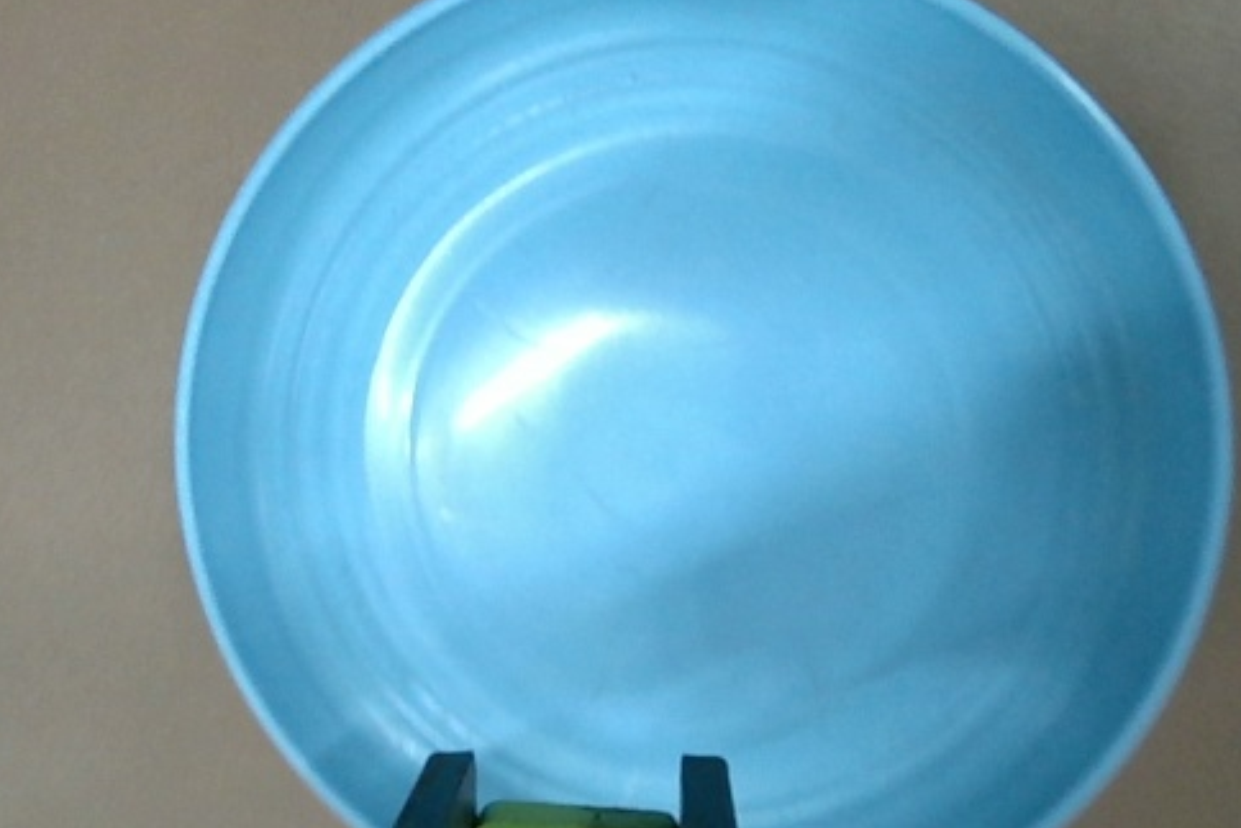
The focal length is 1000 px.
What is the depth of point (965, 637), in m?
0.207
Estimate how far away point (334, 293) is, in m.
0.204
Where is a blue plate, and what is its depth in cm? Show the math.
Pixel: (706, 347)
Endpoints: (192, 321), (1227, 490)
Apparent size = sqrt((1227 - 192)**2 + (490 - 321)**2) = 1049 px
True size ~ 19.4 cm
Distance = focal length * true size / apparent size = 1000 * 19.4 / 1049 = 18.5 cm
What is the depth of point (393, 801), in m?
0.216
